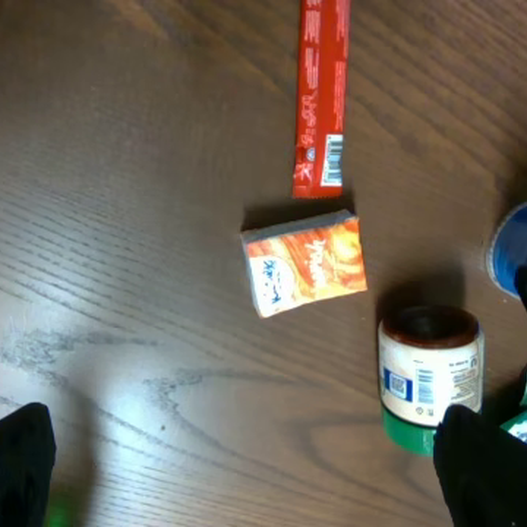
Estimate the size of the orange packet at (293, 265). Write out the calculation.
Real span ~ 7.1 cm
Opposite edges: (251, 275), (361, 251)
Apparent span = sqrt((361 - 251)**2 + (275 - 251)**2) = 113 px
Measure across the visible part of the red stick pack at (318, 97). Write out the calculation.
Real span ~ 2.9 cm
Opposite edges: (298, 97), (345, 99)
Apparent span = sqrt((345 - 298)**2 + (99 - 97)**2) = 47 px
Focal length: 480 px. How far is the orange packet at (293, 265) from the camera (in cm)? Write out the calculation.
Depth = focal length * real span / apparent span = 480 * 7.1 / 113 = 30.2 cm
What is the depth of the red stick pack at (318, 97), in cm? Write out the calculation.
Depth = focal length * real span / apparent span = 480 * 2.9 / 47 = 29.6 cm
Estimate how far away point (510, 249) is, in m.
0.32
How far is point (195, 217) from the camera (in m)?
0.31
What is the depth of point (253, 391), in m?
0.35
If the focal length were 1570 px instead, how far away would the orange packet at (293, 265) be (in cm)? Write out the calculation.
Depth = focal length * real span / apparent span = 1570 * 7.1 / 113 = 98.6 cm
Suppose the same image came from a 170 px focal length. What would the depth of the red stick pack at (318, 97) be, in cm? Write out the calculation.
Depth = focal length * real span / apparent span = 170 * 2.9 / 47 = 10.5 cm
